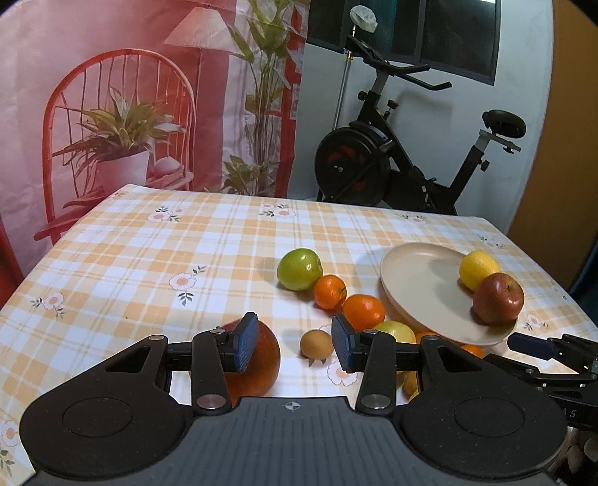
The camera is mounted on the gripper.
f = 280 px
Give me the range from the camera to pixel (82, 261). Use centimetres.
About 29.5 centimetres.
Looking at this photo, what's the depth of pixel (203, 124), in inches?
About 26.6 inches.
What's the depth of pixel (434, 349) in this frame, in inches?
About 3.3 inches.
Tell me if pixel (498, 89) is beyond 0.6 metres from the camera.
Yes.
